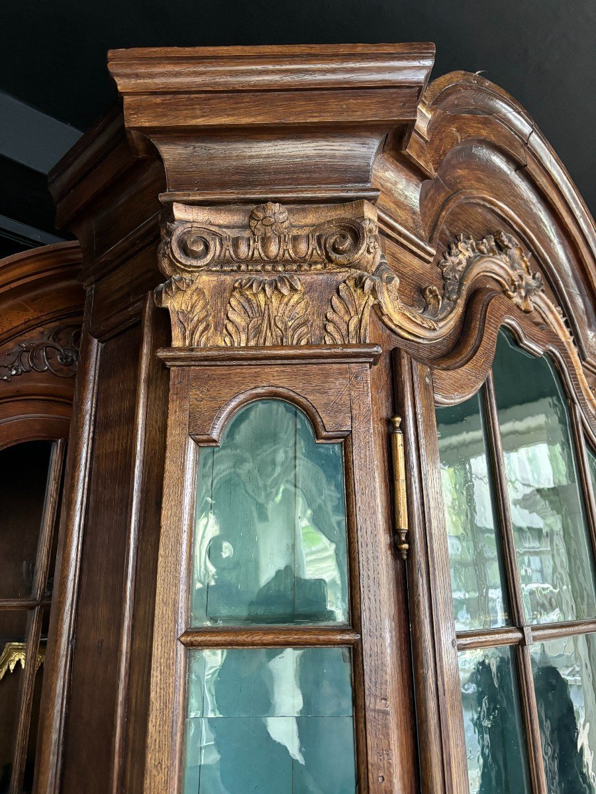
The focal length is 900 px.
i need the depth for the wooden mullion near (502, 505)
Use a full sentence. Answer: Relative to the camera, the wooden mullion near (502, 505) sits at a depth of 975mm.
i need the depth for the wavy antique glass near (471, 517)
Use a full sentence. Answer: Relative to the camera, the wavy antique glass near (471, 517) sits at a depth of 946mm.
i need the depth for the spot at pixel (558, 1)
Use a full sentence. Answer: Relative to the camera, the spot at pixel (558, 1) sits at a depth of 1250mm.
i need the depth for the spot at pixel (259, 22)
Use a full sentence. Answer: Relative to the camera, the spot at pixel (259, 22) sits at a depth of 1274mm.
